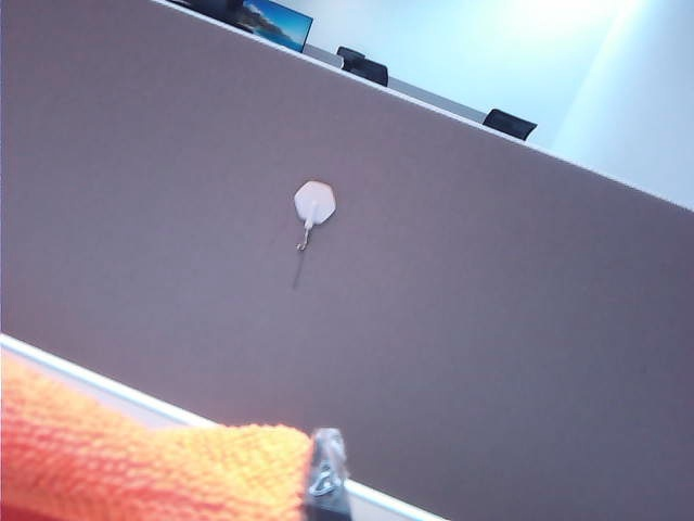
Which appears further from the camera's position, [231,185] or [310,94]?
[231,185]

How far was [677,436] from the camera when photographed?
382 millimetres

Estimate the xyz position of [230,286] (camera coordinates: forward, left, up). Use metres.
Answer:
(0.401, 0.100, -0.022)

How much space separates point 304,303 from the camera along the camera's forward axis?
1.299 feet

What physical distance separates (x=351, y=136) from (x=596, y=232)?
18.3 cm

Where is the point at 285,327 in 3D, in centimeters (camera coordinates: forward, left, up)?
(40.5, 5.6, -5.6)

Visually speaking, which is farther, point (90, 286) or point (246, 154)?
point (90, 286)

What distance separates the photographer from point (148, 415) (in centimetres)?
45.7

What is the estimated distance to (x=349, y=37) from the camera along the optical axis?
11.508 feet

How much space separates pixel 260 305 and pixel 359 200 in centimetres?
12.1

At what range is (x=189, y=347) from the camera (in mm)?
427

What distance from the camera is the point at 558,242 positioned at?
349 millimetres

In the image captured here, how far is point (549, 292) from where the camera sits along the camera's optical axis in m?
0.361

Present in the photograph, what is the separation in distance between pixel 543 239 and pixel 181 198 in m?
0.272

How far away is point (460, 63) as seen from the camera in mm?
3409

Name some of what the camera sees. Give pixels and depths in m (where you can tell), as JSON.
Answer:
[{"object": "small white hook", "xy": [315, 203], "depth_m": 0.367}, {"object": "cloth", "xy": [142, 467]}]

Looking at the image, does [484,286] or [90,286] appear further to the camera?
[90,286]

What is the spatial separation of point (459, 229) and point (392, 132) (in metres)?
0.084
